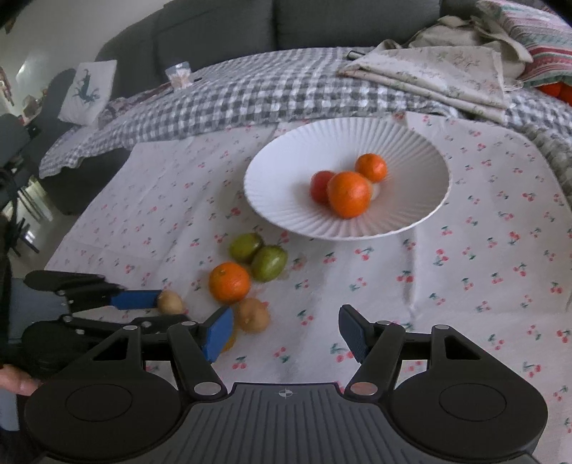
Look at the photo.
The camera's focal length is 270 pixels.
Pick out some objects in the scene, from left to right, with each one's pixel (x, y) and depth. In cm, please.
white cushion: [89, 92], 92.0 cm
brown round fruit: [168, 302], 22.0 cm
orange fruit: [229, 282], 21.9 cm
green fruit: [243, 248], 24.3 cm
brown round fruit: [252, 316], 19.6 cm
green fruit: [270, 261], 22.6 cm
checkered blanket: [289, 85], 43.0 cm
red fruit: [319, 181], 25.8 cm
orange fruit: [349, 193], 21.9 cm
orange fruit: [373, 166], 26.4 cm
white fluted bowl: [417, 183], 24.3 cm
floral folded cloth: [470, 79], 33.5 cm

